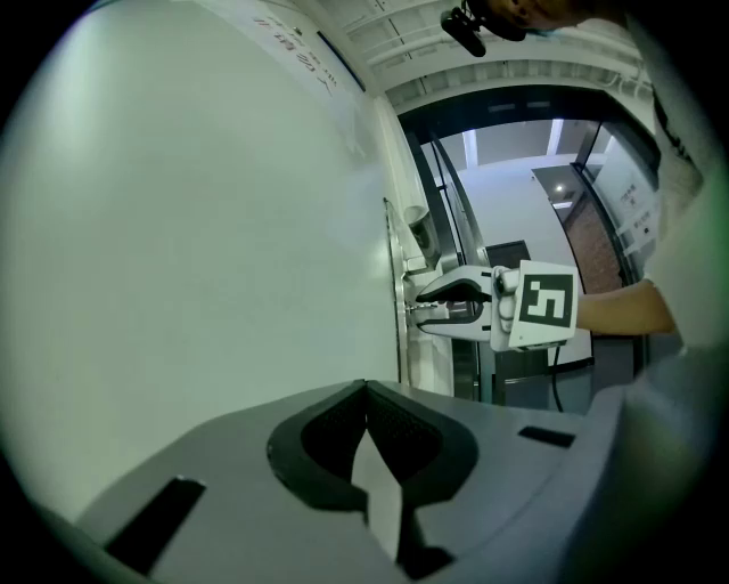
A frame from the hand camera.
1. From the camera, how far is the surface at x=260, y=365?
Roughly 7.2 centimeters.
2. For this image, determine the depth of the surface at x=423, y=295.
Roughly 23.8 centimeters.
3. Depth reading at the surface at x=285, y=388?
Roughly 8.1 centimeters.
